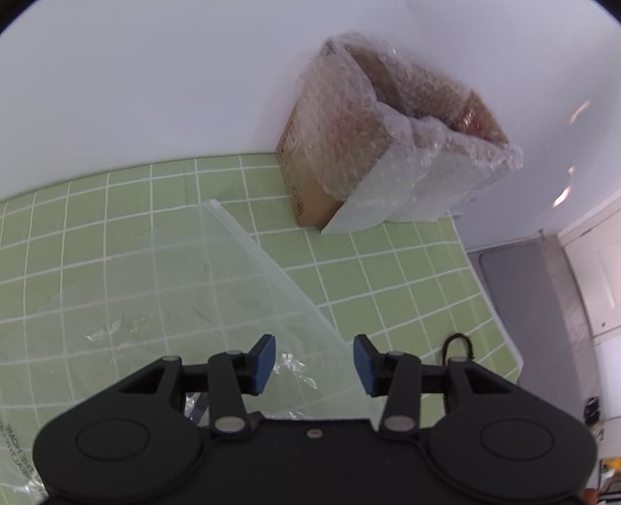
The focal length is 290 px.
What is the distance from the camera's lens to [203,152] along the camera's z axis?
0.28 meters

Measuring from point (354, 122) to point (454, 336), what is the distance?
25.0cm

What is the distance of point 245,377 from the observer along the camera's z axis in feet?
0.29

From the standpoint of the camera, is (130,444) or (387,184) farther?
(387,184)

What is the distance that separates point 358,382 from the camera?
0.794ft

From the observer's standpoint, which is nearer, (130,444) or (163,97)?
(130,444)

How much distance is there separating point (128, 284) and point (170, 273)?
0.133 ft

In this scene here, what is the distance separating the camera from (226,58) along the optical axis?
0.19m

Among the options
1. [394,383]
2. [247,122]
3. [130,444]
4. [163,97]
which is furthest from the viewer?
[247,122]

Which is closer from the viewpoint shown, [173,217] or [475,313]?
[173,217]

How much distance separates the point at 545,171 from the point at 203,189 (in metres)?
0.83

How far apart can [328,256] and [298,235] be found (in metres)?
0.04

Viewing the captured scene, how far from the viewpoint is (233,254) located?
0.25 meters

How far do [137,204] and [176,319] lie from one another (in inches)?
4.86

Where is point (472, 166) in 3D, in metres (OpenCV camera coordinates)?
(0.144, -0.092, 0.221)

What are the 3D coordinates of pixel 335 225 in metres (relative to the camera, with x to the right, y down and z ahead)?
(0.021, -0.042, 0.286)

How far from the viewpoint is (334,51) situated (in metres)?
0.17

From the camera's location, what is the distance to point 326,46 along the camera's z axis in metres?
0.18

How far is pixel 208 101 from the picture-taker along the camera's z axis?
8.87 inches

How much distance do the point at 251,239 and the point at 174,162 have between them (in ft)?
0.42

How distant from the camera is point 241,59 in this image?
0.637 ft

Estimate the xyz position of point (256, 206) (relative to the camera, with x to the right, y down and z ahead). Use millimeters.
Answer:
(-59, -62, 284)

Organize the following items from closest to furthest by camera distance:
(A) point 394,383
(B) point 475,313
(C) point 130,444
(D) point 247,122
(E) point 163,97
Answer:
(C) point 130,444 < (A) point 394,383 < (E) point 163,97 < (D) point 247,122 < (B) point 475,313
